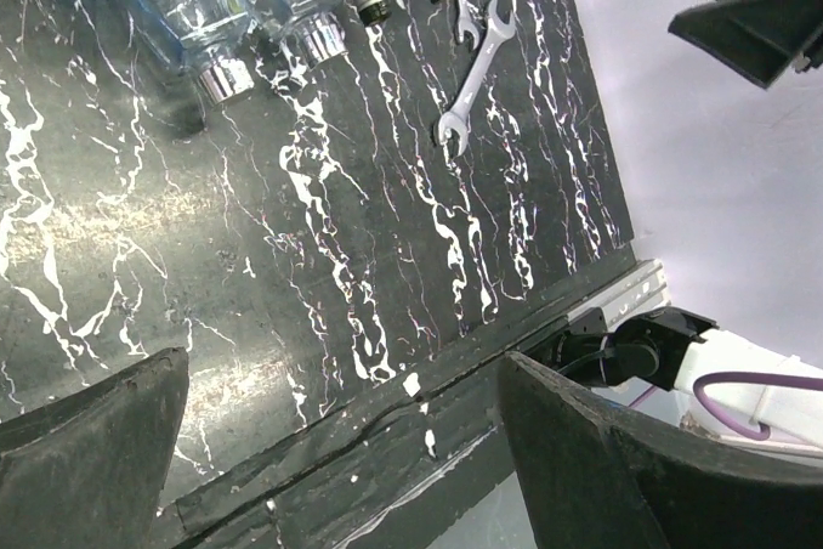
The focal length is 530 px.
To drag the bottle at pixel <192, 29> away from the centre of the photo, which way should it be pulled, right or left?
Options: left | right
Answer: left
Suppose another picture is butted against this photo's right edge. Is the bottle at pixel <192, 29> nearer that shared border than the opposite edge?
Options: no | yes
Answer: no
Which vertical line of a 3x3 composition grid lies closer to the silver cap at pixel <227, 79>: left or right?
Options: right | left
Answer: left
